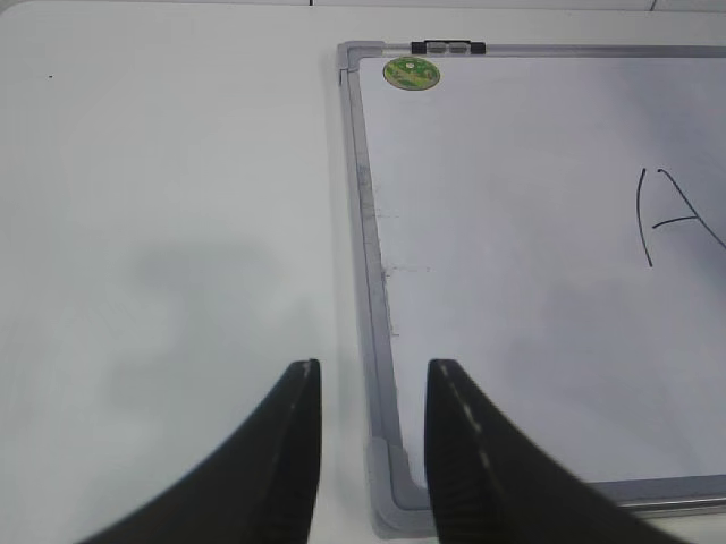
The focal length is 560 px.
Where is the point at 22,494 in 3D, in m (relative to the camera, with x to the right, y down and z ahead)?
(-0.176, 0.125, 0.291)

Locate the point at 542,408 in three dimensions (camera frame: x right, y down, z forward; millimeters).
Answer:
(107, 92, 333)

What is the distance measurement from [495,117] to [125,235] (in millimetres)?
326

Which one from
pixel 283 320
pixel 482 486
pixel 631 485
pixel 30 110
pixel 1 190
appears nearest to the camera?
pixel 482 486

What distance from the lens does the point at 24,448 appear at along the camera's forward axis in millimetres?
306

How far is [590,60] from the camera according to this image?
1.873 ft

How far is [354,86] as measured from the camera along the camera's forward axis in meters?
0.524

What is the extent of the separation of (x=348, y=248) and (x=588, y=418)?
0.191 m

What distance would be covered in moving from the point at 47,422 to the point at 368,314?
19.6 cm

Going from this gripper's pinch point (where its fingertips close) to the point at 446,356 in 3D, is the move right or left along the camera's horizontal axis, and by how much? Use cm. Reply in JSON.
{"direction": "right", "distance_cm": 5.0}

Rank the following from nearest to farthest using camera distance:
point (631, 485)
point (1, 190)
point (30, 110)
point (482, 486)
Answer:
1. point (482, 486)
2. point (631, 485)
3. point (1, 190)
4. point (30, 110)

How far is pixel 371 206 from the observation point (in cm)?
43.0

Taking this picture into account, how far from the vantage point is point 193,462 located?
0.306m

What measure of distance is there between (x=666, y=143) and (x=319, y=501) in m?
0.418

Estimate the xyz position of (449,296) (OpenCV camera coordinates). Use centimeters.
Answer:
(5.9, 2.9, 38.0)

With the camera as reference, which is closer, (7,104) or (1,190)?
(1,190)

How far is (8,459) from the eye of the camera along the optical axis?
30.2 cm

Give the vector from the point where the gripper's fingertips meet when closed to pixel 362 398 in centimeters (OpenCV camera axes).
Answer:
(-0.3, 5.5, 21.4)

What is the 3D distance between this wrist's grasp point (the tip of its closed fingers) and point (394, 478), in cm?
20.1

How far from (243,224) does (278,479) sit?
0.354m

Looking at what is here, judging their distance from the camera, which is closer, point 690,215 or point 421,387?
point 421,387

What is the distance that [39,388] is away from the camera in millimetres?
328

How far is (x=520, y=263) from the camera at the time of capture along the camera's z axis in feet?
1.318

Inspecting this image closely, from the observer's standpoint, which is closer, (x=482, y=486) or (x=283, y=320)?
(x=482, y=486)

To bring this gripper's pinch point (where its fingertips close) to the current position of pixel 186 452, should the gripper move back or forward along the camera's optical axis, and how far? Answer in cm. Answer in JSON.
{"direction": "forward", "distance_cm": 18.9}

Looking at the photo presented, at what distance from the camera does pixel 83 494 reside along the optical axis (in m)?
0.293

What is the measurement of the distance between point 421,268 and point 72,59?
396mm
